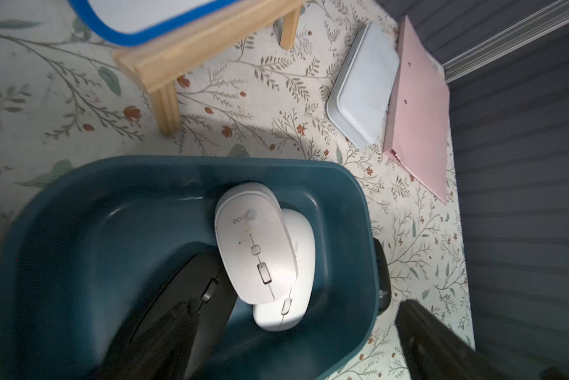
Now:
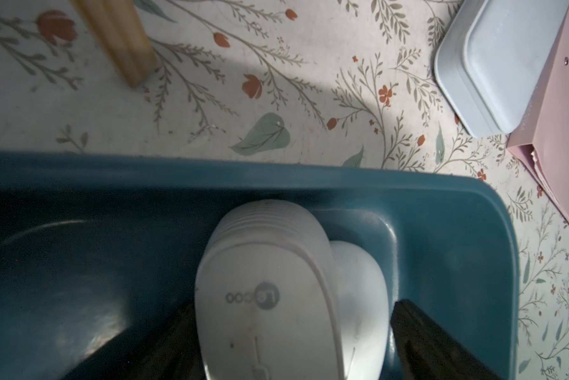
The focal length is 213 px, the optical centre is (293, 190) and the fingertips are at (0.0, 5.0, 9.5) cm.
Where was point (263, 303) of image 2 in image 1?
[250, 218]
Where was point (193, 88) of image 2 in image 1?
[197, 135]
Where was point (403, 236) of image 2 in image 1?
[321, 204]
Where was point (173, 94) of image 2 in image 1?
[187, 139]
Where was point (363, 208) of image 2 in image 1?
[297, 190]
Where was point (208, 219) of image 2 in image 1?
[214, 199]
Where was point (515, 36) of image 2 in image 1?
[364, 93]
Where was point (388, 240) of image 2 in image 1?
[314, 208]
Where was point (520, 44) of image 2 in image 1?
[368, 97]
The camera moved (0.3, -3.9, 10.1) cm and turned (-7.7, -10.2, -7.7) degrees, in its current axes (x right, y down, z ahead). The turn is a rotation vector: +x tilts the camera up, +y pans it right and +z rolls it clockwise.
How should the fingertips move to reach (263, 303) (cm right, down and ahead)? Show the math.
Match in image 1: (250, 218)
Lens distortion: small
Without the rotation = (250, 218) rotated by (7.7, 10.2, 7.7) degrees = (287, 186)
Parallax in y = 186 − 303 = -117 px
Pixels from centre = 186 − 190 = -4 px
Depth = (focal length × move down − pixels from centre × move ahead) / parallax = (213 × (-3.9) − (-4) × 10.1) / (-117) = (-830.7 − (-40.4)) / (-117) = -790.3 / (-117) = 6.8 cm
Right of the camera ≈ -1.0 cm
Down from the camera ≈ 3.4 cm
From the fingertips = (right, down, depth) − fingertips = (-1.0, 3.4, 6.8) − (0.0, 5.0, 9.5) = (-1.0, -1.6, -2.7) cm
Would the fingertips close on that exact spot? no
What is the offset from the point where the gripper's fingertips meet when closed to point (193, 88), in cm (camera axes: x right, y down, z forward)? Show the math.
Match in image 1: (197, 135)
Lens distortion: small
Without the rotation = (197, 135) rotated by (7.7, 10.2, 7.7) degrees = (246, 98)
Parallax in x = 246 − 193 = 53 px
Pixels from centre = 246 − 293 = -47 px
Depth = (focal length × move right − pixels from centre × move ahead) / parallax = (213 × 0.3 − (-47) × 10.1) / 53 = (63.9 − (-474.7)) / 53 = 538.6 / 53 = 10.2 cm
Right of the camera ≈ -4.8 cm
Down from the camera ≈ -4.5 cm
From the fingertips = (right, down, depth) − fingertips = (-4.8, -4.5, 10.2) − (0.0, 5.0, 9.5) = (-4.8, -9.5, 0.7) cm
Would the fingertips close on that exact spot? no
